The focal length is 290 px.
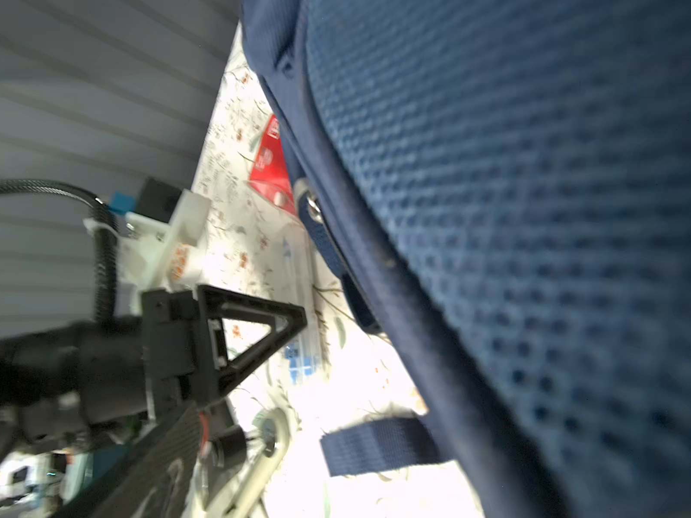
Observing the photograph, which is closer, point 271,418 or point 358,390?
point 358,390

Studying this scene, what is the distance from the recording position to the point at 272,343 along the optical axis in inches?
7.82

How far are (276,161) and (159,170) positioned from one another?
335mm

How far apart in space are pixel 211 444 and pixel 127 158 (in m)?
0.454

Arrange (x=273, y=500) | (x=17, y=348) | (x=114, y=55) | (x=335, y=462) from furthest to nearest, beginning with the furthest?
(x=114, y=55) > (x=273, y=500) > (x=335, y=462) > (x=17, y=348)

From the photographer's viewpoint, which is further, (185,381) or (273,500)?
(273,500)

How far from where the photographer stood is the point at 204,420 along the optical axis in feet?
0.769

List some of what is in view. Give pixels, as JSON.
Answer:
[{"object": "bag", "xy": [563, 179]}]

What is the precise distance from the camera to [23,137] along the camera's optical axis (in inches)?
14.89

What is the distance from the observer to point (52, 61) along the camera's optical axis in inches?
14.21

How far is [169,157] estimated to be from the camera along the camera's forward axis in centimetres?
49.7

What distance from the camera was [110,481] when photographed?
0.182 feet

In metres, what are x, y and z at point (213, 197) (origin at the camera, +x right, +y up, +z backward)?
(-0.193, 0.085, -0.418)

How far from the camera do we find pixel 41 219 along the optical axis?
433 mm

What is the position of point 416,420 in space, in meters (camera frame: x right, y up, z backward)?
(0.041, -0.087, -0.171)

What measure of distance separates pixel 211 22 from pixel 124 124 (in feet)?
0.664

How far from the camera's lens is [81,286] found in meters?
0.514

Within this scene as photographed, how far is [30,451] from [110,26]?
48.2 cm
